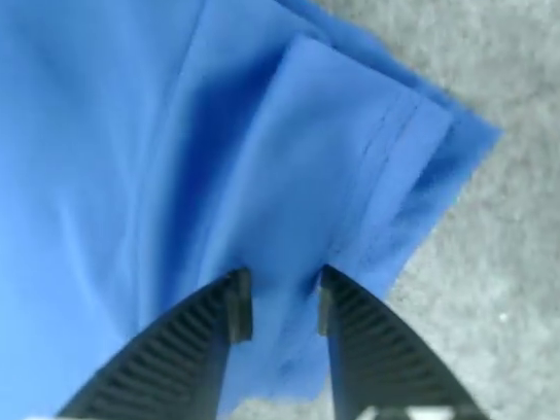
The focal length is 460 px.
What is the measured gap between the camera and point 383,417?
0.077 m

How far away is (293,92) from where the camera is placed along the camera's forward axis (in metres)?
0.124

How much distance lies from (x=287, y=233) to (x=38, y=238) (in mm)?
76

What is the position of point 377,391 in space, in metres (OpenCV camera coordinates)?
(0.018, 0.033, 0.086)

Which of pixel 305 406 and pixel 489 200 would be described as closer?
pixel 489 200

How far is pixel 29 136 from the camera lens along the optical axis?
0.133 m

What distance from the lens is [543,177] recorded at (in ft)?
0.451

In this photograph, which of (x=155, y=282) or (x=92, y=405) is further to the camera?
(x=155, y=282)

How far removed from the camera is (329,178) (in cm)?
13.1

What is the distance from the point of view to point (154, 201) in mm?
132

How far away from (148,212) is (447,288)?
0.095 m

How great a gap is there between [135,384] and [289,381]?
77 mm

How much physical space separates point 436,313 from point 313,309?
4.1 cm

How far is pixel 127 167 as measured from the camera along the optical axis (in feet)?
0.441

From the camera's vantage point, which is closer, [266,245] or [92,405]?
[92,405]

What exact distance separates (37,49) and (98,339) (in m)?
0.088

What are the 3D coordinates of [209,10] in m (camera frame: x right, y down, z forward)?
(-0.018, -0.052, 0.121)

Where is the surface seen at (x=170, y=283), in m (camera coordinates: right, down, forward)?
(-0.033, 0.022, 0.138)

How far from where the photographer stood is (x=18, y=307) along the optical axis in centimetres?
14.7

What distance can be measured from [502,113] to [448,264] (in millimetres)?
47

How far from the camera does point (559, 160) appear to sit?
5.35 inches

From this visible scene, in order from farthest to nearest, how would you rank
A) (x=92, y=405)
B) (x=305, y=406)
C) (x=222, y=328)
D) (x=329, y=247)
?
1. (x=305, y=406)
2. (x=329, y=247)
3. (x=222, y=328)
4. (x=92, y=405)

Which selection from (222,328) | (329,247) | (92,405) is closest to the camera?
(92,405)
